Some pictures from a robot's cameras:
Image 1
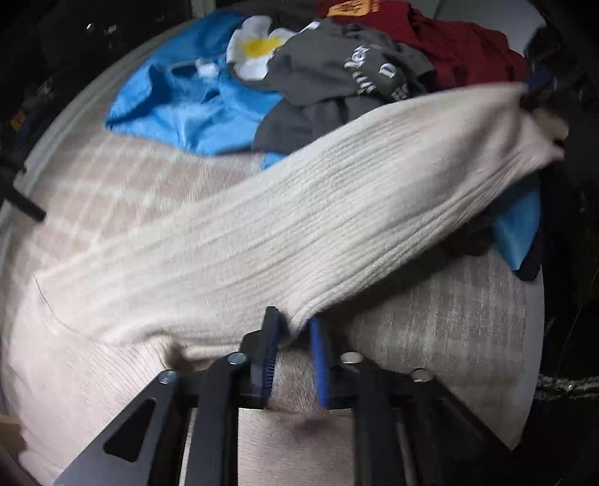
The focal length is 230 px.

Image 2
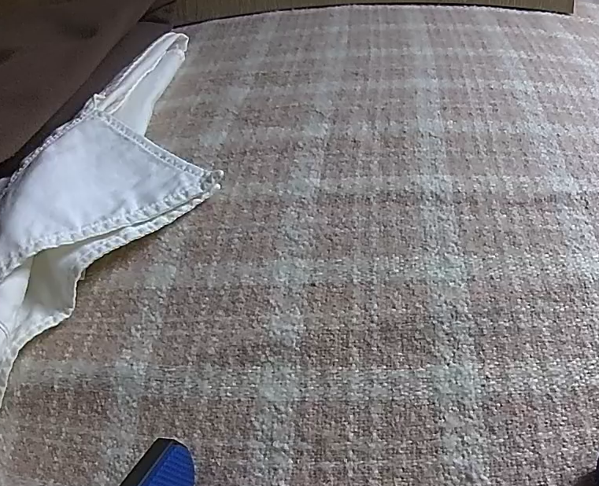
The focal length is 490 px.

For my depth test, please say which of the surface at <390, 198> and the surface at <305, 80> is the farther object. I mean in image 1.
Of the surface at <390, 198> and the surface at <305, 80>, the one with the larger depth is the surface at <305, 80>.
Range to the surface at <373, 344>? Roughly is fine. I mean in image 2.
The image puts the surface at <373, 344> at a depth of 139 mm.
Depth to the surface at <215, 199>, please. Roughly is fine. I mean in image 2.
The surface at <215, 199> sits 194 mm from the camera.
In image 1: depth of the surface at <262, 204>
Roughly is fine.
The surface at <262, 204> appears at a camera distance of 127 mm.
